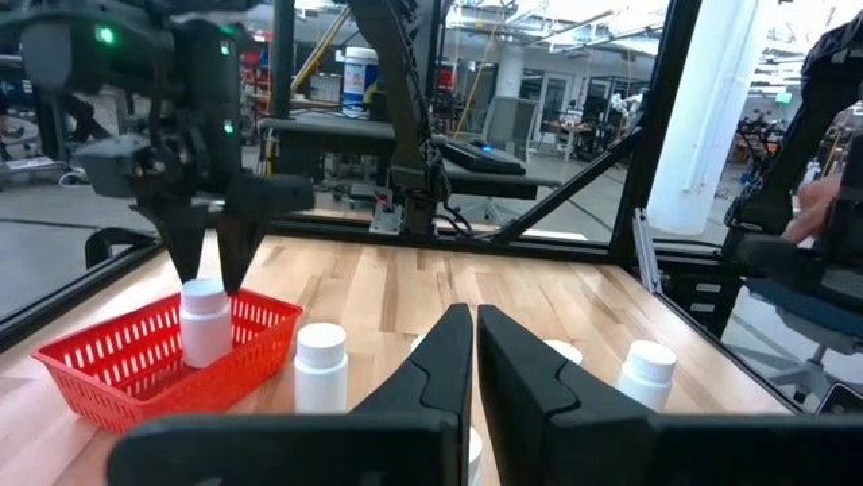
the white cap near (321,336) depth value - 33.6 cm
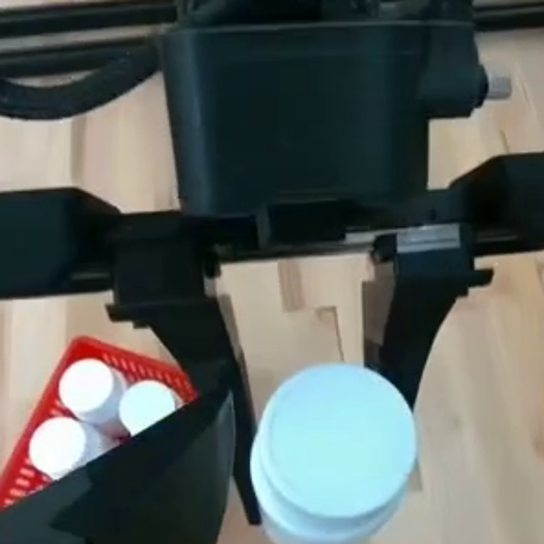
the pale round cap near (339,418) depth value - 13.4 cm
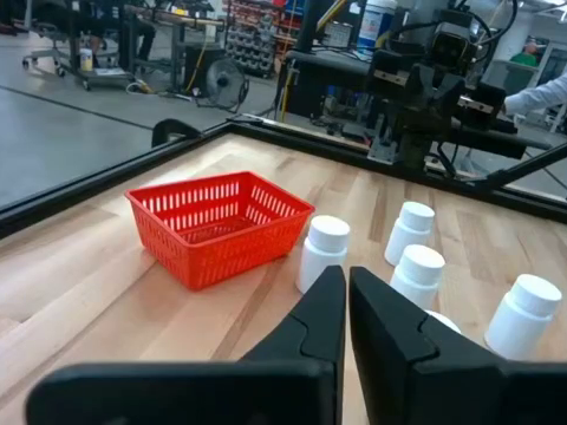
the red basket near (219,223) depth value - 49.5 cm
